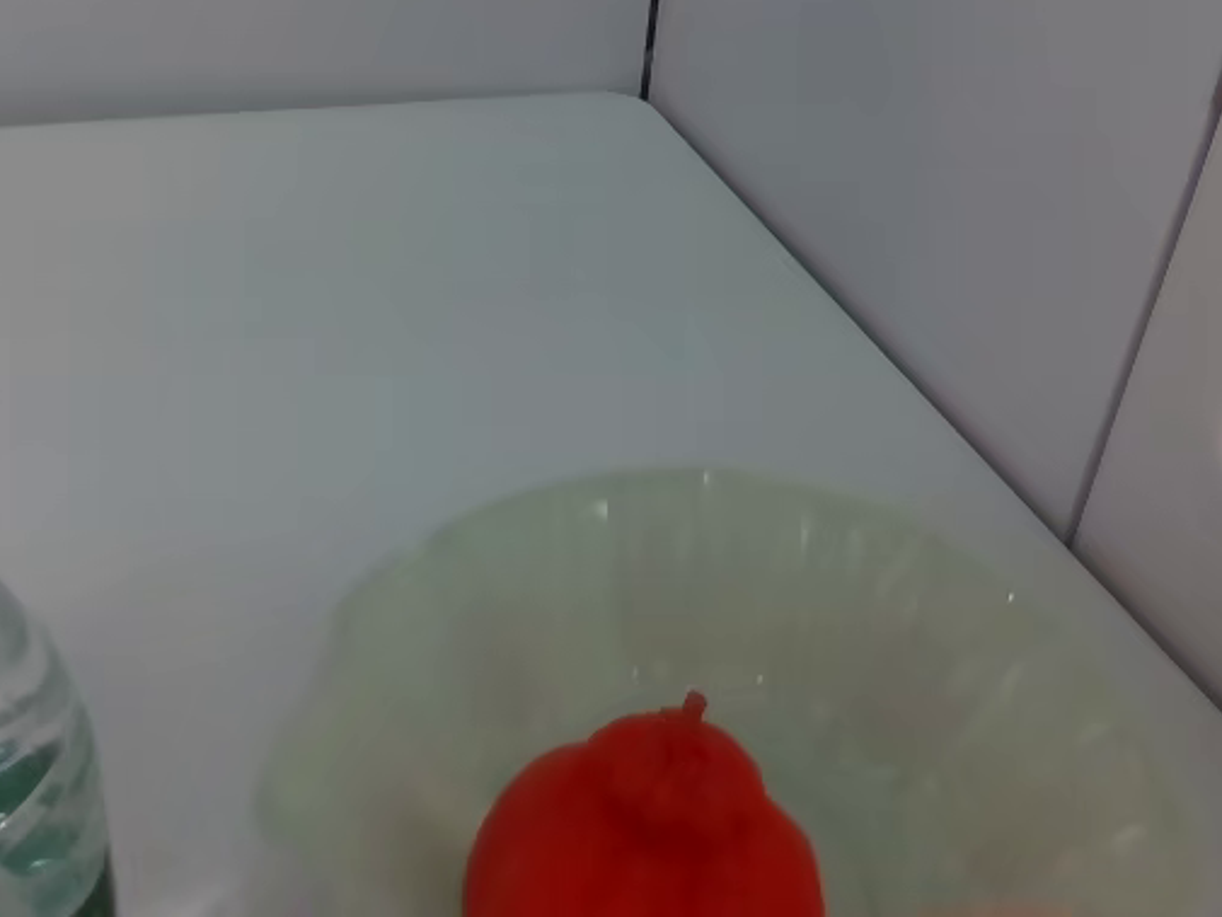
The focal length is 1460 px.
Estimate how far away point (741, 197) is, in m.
0.745
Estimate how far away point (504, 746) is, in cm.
39.9
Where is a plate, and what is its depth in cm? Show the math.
Position in the image: (995, 654)
Opposite edges: (313, 693), (1119, 693)
Size in the image = 1119 − 313 = 806 px
Real size ≈ 21.3 cm
Depth = focal length × real size ÷ size in the image = 1460 × 21.3 ÷ 806 = 38.6 cm
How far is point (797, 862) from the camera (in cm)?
33.4
